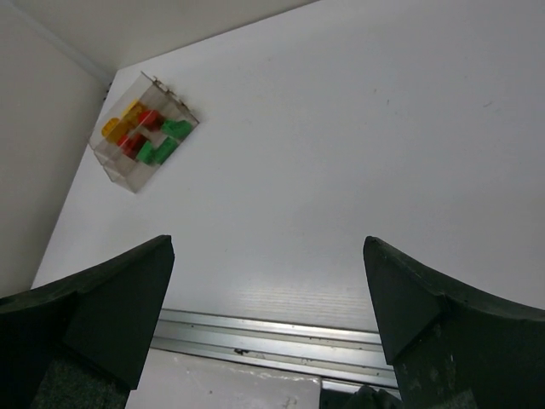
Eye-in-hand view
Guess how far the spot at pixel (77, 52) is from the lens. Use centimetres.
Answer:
approximately 100.1 cm
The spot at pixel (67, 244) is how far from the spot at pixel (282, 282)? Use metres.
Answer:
approximately 0.593 m
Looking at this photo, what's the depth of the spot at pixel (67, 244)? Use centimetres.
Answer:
approximately 80.6 cm
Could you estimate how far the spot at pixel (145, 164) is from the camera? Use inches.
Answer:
approximately 30.8 in
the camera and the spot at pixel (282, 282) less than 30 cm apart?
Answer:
no
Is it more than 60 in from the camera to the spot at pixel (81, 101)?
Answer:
no
